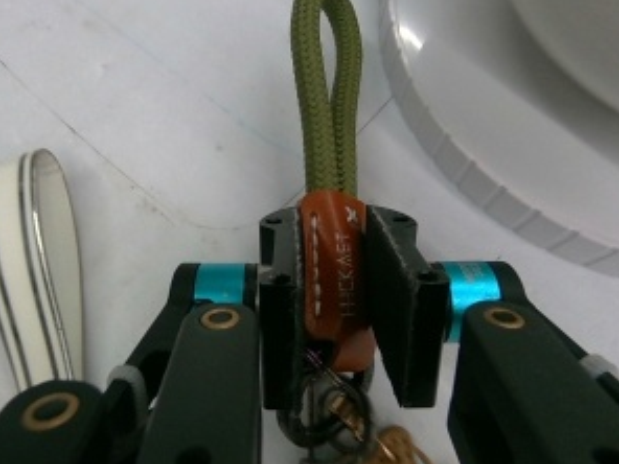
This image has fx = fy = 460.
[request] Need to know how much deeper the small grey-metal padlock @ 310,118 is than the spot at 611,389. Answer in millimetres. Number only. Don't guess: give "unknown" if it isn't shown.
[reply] unknown
[request] Estimate depth: the key strap @ 329,262. Answer in millimetres. Number only. Don't guess: give "unknown" if it isn't shown.
[reply] 96
[request] What distance is the spot at 354,448 from the camera at? Answer in millimetres. Number only.
[reply] 110
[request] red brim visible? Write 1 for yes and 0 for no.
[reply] 0
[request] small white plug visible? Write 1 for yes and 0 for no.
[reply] 0
[request] distance the spot at 396,5 and the spot at 162,21
Answer in millimetres. Number only.
[reply] 79
